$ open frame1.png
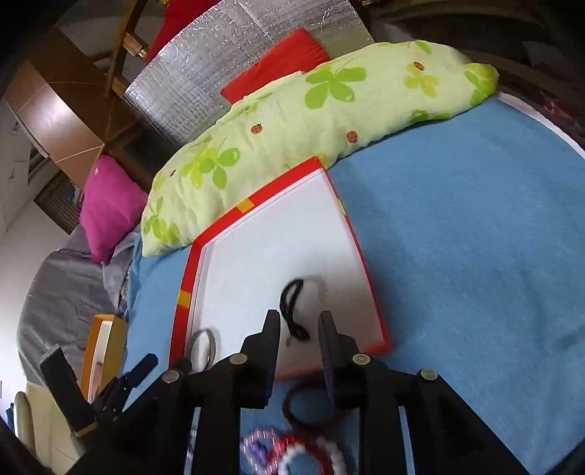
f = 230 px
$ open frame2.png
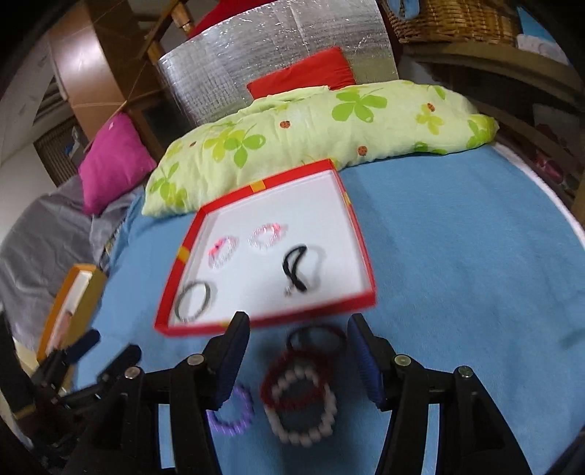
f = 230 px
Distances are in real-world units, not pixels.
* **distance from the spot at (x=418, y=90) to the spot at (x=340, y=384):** 488 mm
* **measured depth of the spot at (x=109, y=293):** 411 mm
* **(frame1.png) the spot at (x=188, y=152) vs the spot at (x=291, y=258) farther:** the spot at (x=188, y=152)
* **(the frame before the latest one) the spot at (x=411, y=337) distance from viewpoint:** 144 mm
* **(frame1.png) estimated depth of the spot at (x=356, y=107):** 244 mm
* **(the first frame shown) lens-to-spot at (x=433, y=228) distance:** 178 mm
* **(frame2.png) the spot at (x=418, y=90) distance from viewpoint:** 293 mm
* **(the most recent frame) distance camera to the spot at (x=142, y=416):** 46 mm
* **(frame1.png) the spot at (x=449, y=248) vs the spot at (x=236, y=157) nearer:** the spot at (x=449, y=248)
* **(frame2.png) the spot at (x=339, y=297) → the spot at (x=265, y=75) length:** 947 mm
